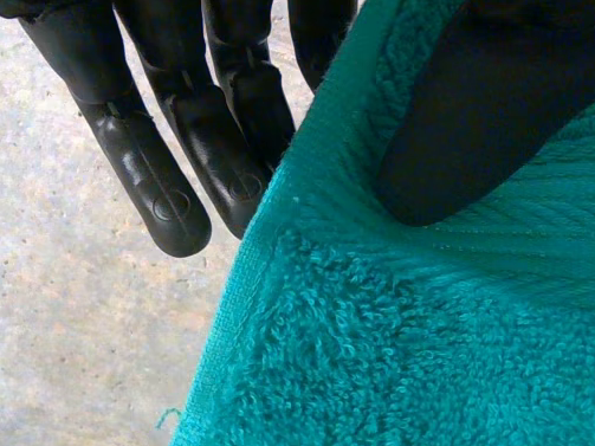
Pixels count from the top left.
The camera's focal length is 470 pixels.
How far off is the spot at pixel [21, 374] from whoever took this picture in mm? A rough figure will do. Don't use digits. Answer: four hundred seventy-eight millimetres
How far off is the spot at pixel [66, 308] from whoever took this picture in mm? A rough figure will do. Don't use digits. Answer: four hundred eighty-six millimetres
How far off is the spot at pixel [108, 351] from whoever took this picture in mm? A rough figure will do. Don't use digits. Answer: four hundred ninety-two millimetres
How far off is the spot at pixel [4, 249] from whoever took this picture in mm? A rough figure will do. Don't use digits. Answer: four hundred seventy-seven millimetres
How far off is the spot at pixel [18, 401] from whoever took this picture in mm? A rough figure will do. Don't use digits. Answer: four hundred seventy-seven millimetres
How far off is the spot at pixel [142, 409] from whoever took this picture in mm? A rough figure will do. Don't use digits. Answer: four hundred ninety-seven millimetres
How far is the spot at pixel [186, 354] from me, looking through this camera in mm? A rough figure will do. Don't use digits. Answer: five hundred five millimetres
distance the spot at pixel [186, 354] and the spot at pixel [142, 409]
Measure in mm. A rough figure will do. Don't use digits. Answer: seventy-six millimetres
